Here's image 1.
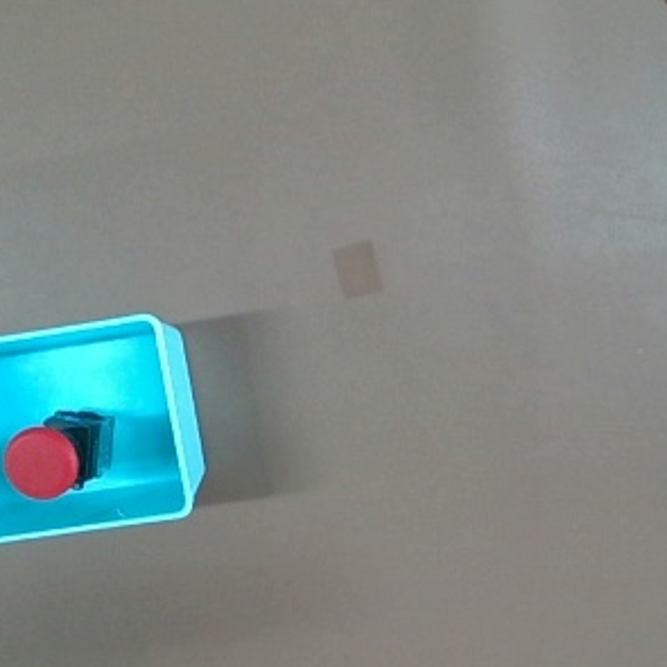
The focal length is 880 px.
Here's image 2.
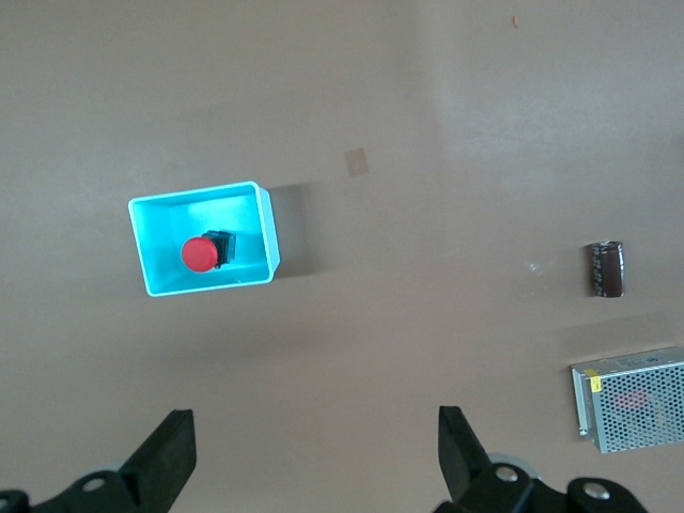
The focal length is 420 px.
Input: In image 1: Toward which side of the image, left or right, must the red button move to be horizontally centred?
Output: Right.
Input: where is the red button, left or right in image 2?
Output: Left.
